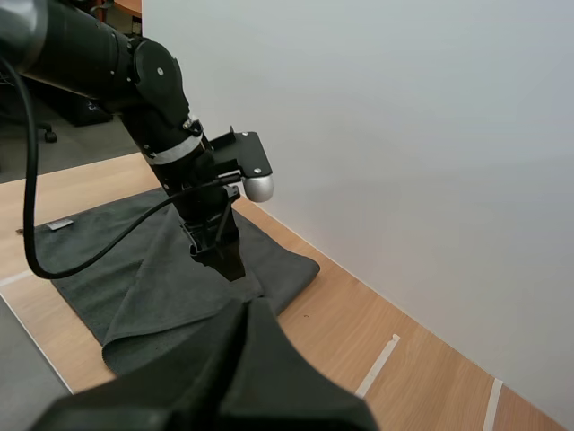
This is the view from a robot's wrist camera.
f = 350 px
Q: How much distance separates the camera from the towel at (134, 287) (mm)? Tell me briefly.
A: The distance from the camera to the towel at (134, 287) is 505 mm.
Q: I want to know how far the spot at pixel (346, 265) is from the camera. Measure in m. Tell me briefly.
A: In this image, the depth of the spot at pixel (346, 265) is roughly 0.663 m.
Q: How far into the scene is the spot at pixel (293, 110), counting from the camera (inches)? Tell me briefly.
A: In camera coordinates, the spot at pixel (293, 110) has a depth of 24.0 in.
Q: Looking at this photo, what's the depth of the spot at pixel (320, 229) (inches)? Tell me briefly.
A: The distance from the camera to the spot at pixel (320, 229) is 26.4 in.
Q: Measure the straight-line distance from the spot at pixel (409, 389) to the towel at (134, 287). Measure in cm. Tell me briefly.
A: Straight-line distance, the spot at pixel (409, 389) to the towel at (134, 287): 42.5 cm.
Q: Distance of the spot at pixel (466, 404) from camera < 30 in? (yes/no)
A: yes
